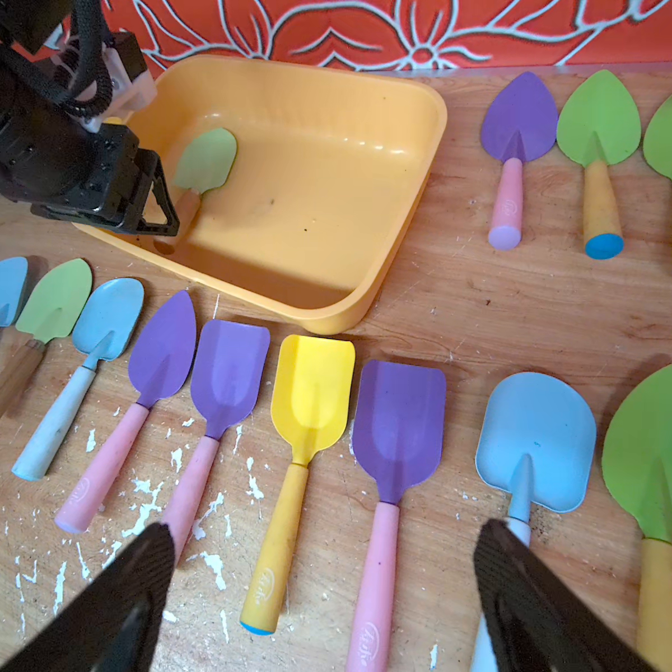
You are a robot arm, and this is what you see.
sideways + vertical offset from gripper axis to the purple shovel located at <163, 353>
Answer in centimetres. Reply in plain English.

Move 16.6 centimeters to the left and 10.3 centimeters down.

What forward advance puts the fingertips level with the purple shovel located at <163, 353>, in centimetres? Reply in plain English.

Something like 26.6 centimeters.

